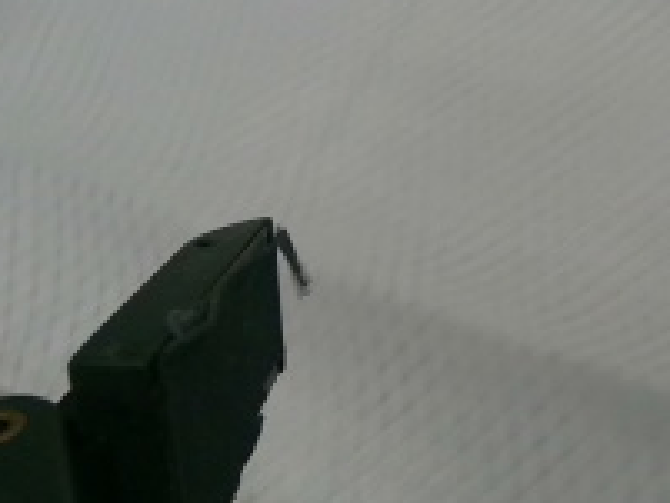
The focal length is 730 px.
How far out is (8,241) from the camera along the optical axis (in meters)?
0.245

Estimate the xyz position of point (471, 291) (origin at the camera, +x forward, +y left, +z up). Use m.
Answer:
(0.201, -0.039, -0.011)

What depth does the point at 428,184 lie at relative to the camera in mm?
221

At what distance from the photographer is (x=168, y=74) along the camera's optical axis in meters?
0.270

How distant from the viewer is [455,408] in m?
0.187

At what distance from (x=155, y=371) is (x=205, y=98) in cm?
20.1

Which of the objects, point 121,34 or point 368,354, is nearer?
point 368,354

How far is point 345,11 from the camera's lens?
0.268 metres

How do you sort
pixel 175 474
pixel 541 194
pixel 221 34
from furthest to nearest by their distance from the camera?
pixel 221 34 → pixel 541 194 → pixel 175 474

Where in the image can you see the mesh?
(565, 38)

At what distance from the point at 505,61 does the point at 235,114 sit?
0.093m

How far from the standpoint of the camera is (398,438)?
0.186 metres

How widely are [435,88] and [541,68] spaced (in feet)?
0.120

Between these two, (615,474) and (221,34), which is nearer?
(615,474)

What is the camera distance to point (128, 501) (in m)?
0.075

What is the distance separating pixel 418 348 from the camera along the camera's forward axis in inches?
7.76

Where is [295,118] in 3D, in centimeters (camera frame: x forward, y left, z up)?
(24.7, 1.2, 4.5)

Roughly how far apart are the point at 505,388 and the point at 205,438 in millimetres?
122
